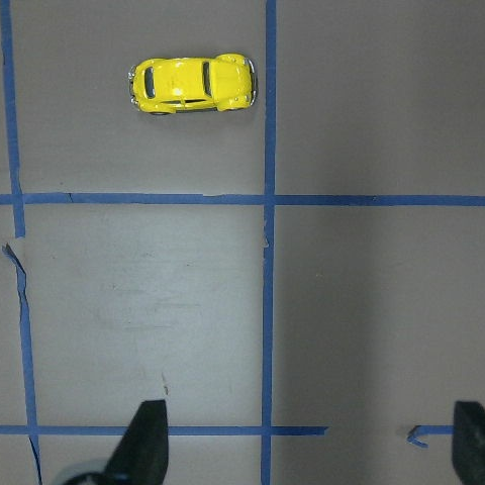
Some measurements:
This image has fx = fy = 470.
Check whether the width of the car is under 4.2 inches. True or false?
True
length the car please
4.5 inches
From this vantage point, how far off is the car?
16.0 inches
